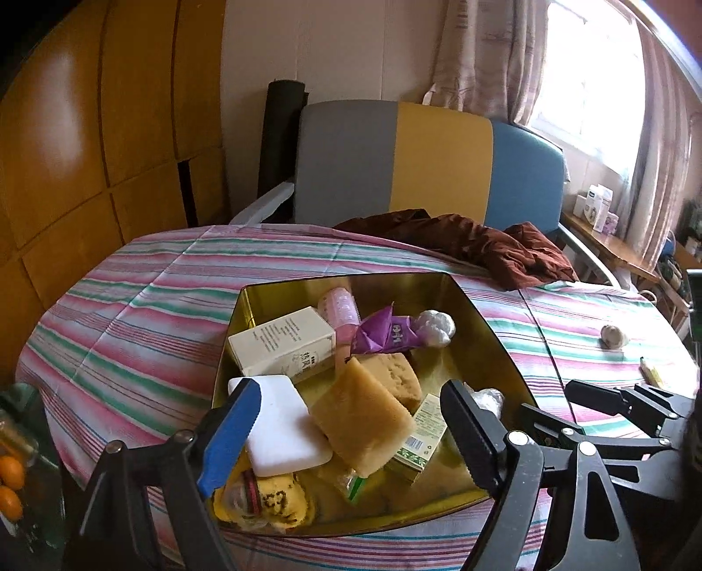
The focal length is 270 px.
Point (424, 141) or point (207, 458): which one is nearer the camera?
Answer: point (207, 458)
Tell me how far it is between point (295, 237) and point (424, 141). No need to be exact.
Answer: roughly 0.67 m
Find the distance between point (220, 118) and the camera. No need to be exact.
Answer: roughly 1.03 m
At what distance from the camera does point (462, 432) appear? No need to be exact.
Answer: roughly 0.09 m
